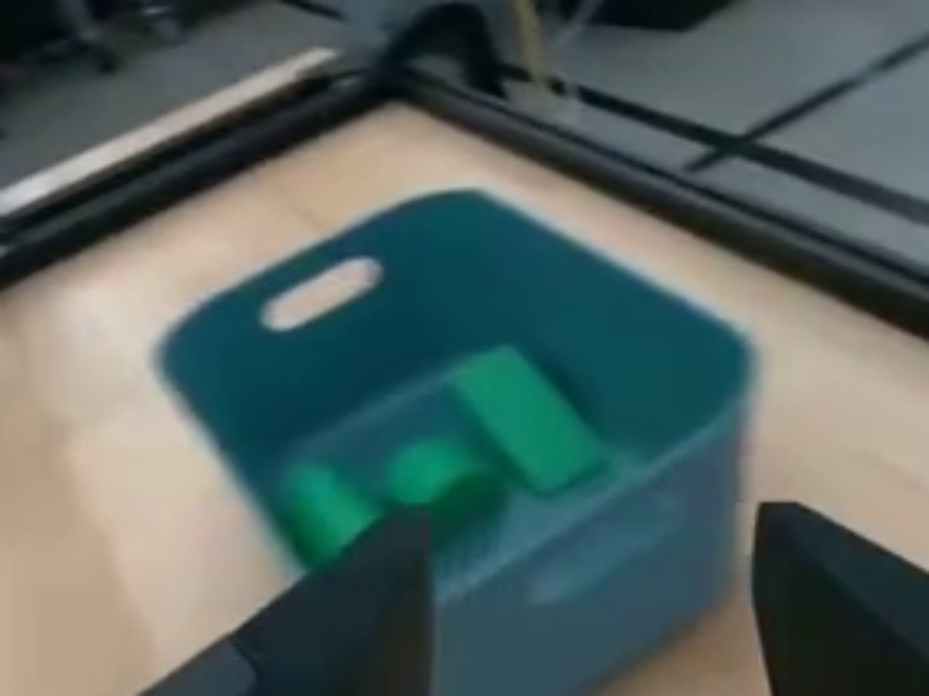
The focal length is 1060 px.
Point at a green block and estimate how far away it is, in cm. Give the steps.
Pixel: (523, 412)
Opposite edges: (497, 446), (560, 393)
Size in pixels = √((560 - 497)² + (446 - 393)²) = 82 px
Real size ≈ 3.1 cm
Depth = focal length · real size / size in pixels = 1060 · 3.1 / 82 = 40.1 cm
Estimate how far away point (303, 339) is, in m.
0.43
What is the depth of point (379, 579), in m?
0.08
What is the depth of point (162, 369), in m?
0.38
